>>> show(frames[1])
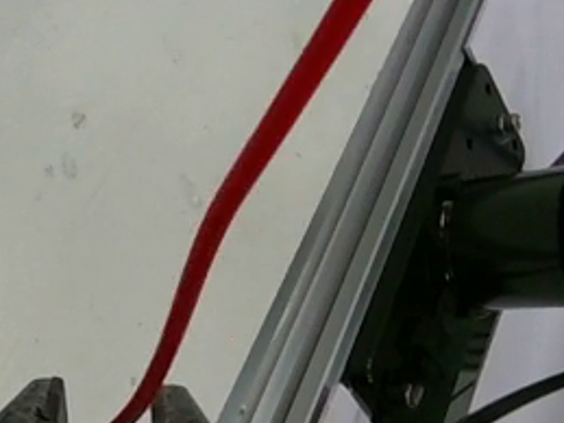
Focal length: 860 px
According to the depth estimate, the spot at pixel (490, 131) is 0.475 meters from the camera.
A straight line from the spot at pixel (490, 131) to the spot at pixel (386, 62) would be 0.094 meters long.
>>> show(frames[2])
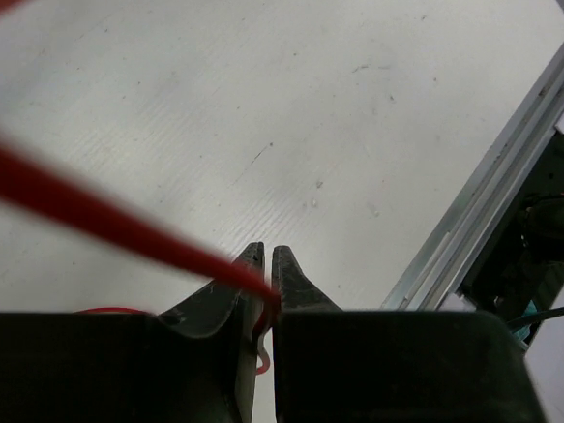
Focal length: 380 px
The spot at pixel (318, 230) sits 0.293 meters from the camera.
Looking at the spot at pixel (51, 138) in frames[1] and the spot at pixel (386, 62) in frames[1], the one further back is the spot at pixel (386, 62) in frames[1].
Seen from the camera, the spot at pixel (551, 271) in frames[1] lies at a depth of 0.387 meters.
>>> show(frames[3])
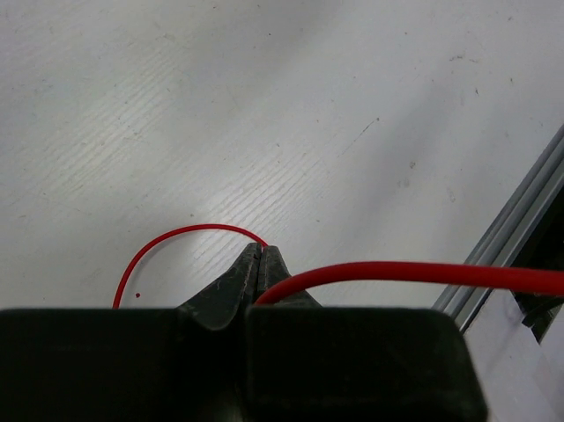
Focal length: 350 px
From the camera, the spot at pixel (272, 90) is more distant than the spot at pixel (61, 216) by 0.046 meters.
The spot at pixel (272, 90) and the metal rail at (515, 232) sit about 0.285 meters from each other.
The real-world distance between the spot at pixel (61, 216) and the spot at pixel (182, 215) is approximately 0.061 meters.
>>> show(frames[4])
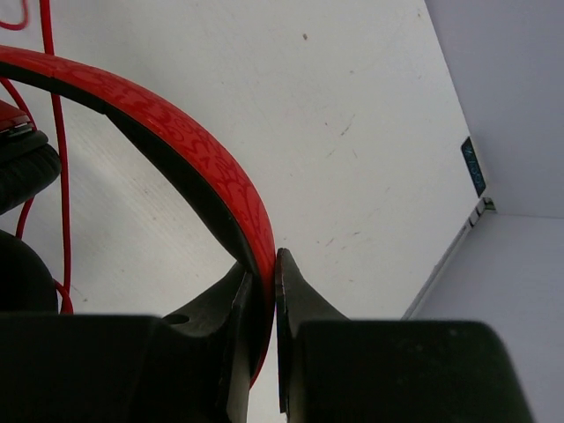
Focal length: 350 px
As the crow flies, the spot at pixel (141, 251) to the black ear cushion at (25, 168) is 0.183 meters.
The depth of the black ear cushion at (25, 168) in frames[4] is 0.121 meters.
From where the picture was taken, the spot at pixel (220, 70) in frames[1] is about 0.312 meters away.
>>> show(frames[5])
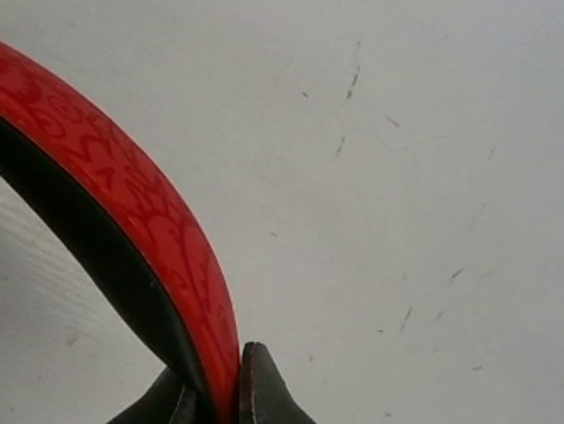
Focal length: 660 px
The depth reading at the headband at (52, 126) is 0.098 meters.
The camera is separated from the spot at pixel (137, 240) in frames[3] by 0.190 meters.
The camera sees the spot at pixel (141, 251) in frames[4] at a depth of 0.296 meters.
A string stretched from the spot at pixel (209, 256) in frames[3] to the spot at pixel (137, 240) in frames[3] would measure 0.042 meters.
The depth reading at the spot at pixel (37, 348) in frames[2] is 0.033 meters.
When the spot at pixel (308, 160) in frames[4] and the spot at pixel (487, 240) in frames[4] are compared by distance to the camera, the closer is the spot at pixel (308, 160) in frames[4].
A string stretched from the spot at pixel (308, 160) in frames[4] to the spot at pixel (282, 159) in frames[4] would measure 0.034 meters.
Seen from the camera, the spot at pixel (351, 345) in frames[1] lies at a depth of 0.359 meters.
